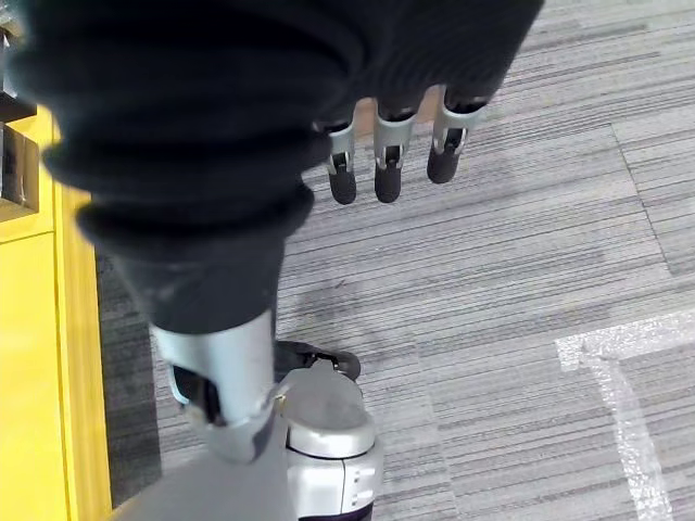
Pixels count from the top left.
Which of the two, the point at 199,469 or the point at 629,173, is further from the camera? the point at 629,173
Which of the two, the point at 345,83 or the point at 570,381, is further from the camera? the point at 570,381
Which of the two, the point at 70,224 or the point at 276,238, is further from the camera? the point at 70,224
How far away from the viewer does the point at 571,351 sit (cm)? 58.6 cm
